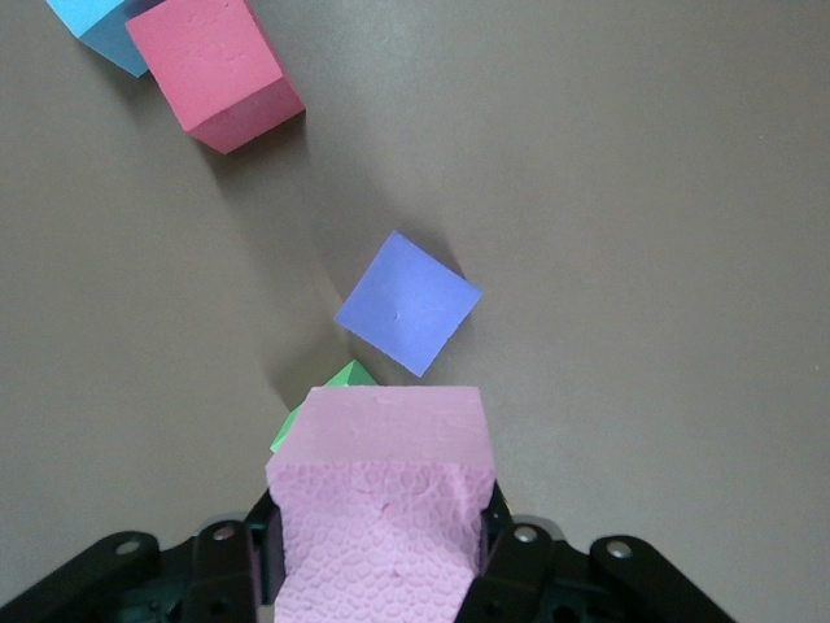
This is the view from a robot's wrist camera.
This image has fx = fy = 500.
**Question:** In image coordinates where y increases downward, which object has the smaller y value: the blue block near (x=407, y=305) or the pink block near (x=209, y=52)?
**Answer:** the pink block

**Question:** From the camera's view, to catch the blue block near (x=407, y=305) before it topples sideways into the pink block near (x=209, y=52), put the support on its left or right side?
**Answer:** left

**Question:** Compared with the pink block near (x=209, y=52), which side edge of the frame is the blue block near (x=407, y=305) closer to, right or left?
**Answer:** right

